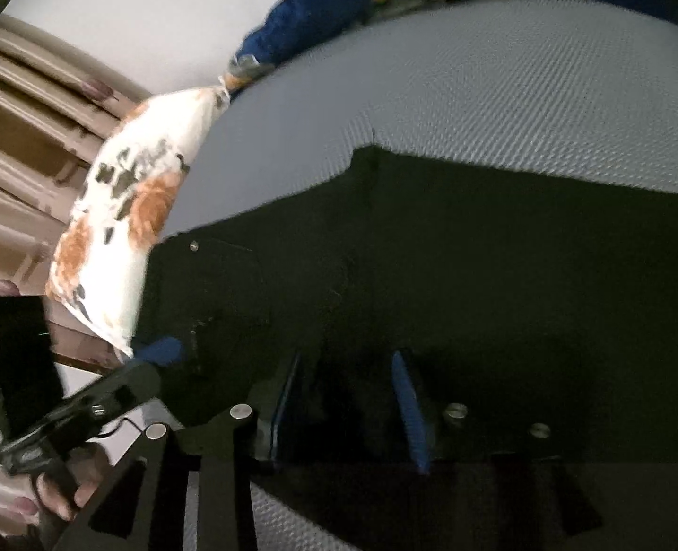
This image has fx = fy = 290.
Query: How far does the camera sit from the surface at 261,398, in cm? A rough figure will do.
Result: 9cm
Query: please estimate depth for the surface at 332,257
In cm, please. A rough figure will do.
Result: 19cm
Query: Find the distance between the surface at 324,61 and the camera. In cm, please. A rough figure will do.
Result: 33cm
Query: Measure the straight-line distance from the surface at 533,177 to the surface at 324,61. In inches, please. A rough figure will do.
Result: 14in
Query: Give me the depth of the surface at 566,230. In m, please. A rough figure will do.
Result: 0.11m
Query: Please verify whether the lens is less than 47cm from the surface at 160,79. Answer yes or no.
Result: no
